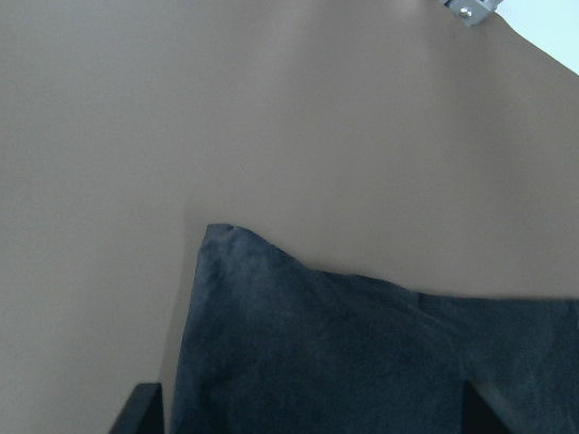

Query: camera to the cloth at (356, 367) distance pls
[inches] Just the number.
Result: 11.0
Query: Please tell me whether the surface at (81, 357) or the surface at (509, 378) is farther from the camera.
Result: surface at (509, 378)
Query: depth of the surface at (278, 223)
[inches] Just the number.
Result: 11.6
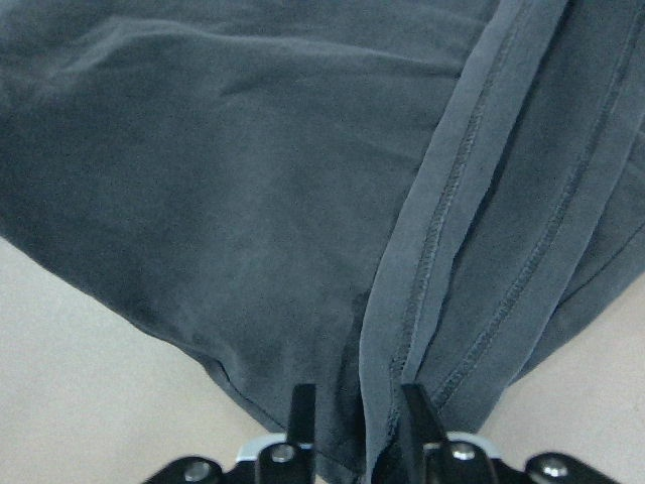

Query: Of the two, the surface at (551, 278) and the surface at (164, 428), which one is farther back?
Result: surface at (164, 428)
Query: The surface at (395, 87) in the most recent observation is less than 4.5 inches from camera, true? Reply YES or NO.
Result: NO
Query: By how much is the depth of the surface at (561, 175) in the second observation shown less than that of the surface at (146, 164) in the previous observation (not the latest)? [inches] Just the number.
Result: 1.7
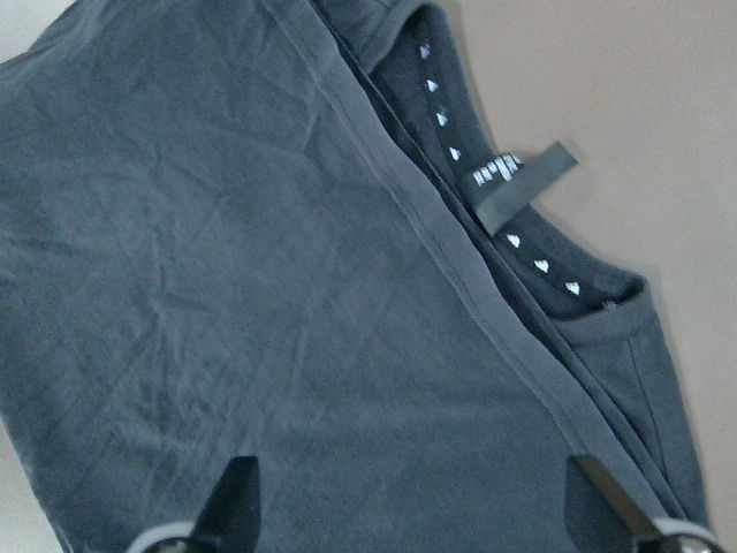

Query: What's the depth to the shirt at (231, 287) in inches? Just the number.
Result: 12.5
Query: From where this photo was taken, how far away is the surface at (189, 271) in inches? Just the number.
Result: 12.8
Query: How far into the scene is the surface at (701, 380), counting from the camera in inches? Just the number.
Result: 9.2
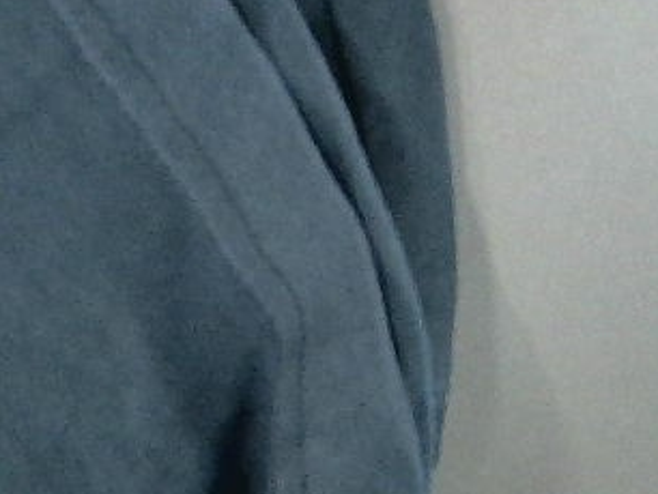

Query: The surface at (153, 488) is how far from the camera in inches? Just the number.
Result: 5.7
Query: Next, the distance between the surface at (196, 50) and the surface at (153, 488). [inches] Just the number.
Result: 2.6
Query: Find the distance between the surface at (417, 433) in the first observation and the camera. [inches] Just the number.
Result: 11.2
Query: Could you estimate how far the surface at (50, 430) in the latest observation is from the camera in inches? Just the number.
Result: 5.7
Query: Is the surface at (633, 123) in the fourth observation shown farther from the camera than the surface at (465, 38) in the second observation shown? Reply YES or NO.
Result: NO
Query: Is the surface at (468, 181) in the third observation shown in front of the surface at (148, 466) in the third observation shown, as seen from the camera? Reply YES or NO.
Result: YES
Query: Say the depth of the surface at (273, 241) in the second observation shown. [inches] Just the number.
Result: 9.5
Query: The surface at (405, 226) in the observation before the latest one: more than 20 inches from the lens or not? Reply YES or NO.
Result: NO
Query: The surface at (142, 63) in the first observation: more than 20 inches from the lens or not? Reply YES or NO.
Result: NO
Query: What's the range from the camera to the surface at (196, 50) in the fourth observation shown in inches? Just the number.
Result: 5.7
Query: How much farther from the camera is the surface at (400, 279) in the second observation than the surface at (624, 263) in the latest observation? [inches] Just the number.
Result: 2.6
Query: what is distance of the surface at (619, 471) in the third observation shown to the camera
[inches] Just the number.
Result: 9.4
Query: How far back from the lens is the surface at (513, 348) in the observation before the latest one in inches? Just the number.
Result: 10.4
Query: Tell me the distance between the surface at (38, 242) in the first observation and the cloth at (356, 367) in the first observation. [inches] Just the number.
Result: 7.1
